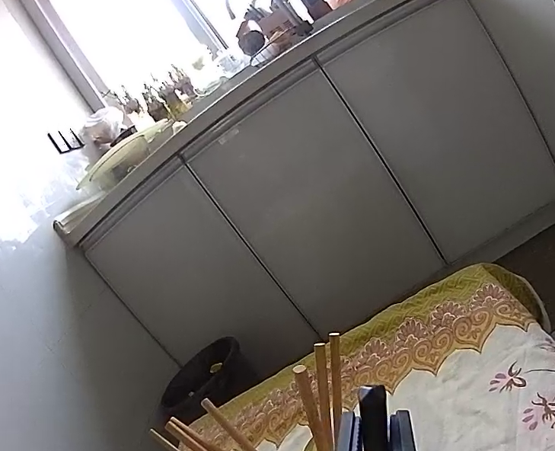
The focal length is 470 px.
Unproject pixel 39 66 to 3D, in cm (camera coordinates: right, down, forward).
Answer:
(-97.0, -66.0, 163.6)

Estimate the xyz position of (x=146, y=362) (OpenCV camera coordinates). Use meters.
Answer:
(-0.370, 0.355, 1.220)

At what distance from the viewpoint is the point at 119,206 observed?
122.2cm

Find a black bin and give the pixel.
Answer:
(207, 374)

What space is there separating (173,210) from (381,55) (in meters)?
0.641

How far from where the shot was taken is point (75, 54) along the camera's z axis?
179.6cm

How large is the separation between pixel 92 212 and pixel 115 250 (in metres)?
0.123

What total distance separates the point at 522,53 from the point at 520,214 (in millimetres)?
456

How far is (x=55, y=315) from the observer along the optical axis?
3.376 feet

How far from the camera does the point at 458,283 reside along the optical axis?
647 millimetres

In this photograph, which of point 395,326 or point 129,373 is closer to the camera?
point 395,326

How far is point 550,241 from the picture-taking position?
3.716 feet

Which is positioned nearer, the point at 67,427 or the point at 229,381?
the point at 67,427

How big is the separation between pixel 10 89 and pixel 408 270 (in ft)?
4.642

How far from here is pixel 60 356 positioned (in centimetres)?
96.4

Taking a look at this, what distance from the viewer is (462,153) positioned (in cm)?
111.9

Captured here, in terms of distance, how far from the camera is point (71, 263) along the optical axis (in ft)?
3.954

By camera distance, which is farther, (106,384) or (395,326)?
(106,384)
